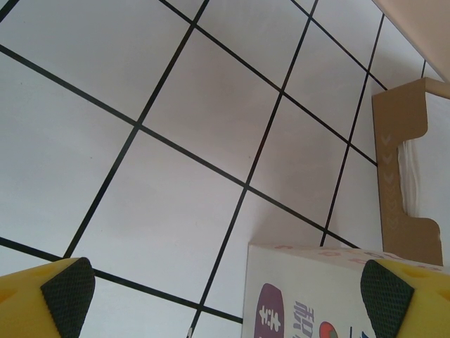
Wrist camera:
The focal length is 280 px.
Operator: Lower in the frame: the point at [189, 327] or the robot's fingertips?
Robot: In the frame, the point at [189, 327] appears lower than the robot's fingertips.
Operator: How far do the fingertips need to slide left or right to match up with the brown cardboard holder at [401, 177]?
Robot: Compared with the fingertips, the brown cardboard holder at [401, 177] sits off to the side by 0.186 meters right.
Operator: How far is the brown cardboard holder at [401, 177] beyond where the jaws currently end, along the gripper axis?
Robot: Looking down the gripper's axis, the fingertips are behind the brown cardboard holder at [401, 177] by 0.192 meters.
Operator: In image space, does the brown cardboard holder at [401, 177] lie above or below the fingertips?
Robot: In the photo, the brown cardboard holder at [401, 177] is above the fingertips.
